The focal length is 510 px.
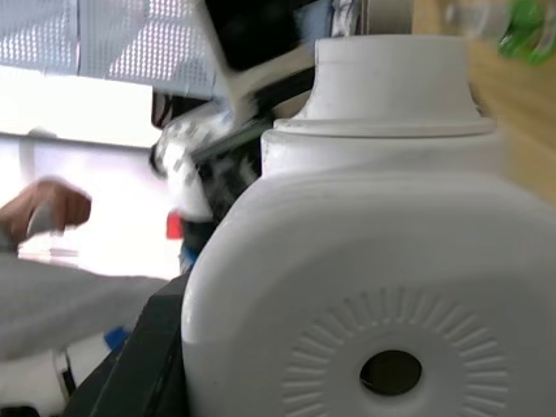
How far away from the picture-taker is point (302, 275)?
0.063 meters

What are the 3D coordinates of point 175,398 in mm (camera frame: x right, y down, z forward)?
(-13, 24, 66)

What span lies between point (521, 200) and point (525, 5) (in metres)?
0.346

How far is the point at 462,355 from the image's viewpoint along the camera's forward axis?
0.209 ft

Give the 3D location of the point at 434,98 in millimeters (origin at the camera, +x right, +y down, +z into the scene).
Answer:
(21, -14, 66)

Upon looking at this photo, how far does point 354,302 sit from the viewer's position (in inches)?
2.50

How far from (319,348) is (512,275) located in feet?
0.086

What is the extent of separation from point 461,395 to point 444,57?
4.5cm

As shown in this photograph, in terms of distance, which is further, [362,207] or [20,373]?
[20,373]

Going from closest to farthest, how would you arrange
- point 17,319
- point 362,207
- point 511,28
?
point 362,207 → point 511,28 → point 17,319

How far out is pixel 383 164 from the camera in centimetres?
6.4

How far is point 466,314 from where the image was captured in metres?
0.062

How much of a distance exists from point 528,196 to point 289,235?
31 mm

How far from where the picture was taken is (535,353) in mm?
62

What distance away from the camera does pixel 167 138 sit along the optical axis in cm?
38.4

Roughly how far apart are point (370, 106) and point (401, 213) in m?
0.015

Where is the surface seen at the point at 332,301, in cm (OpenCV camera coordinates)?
(0.7, 1.2, 6.3)

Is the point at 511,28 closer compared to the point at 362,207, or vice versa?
the point at 362,207

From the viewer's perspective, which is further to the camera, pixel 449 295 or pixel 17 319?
pixel 17 319

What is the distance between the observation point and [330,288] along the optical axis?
63 mm

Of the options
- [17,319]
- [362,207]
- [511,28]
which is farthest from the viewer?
[17,319]

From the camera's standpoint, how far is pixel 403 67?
0.212 ft

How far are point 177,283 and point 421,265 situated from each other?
42mm
